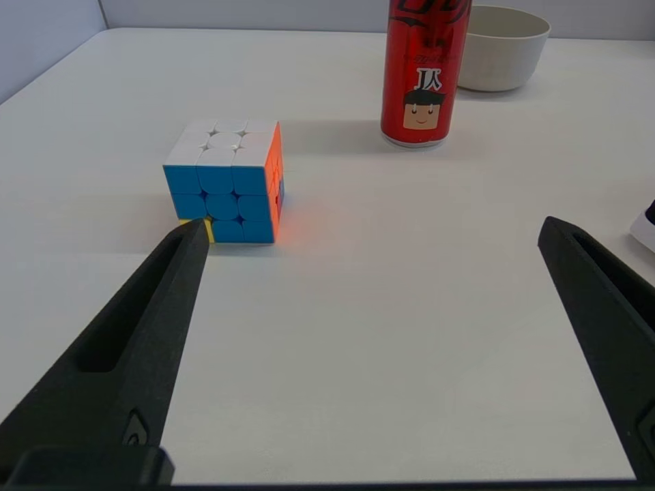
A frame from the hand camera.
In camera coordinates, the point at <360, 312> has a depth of 0.230 m.
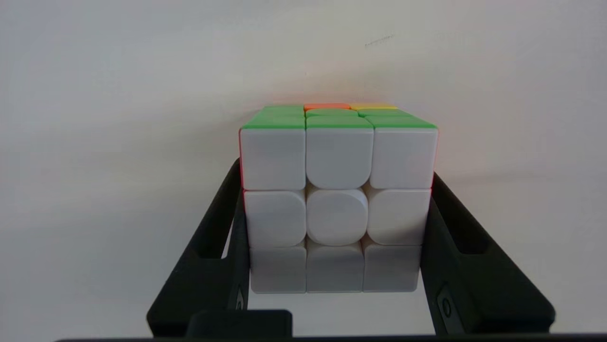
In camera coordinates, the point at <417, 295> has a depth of 0.177 m.
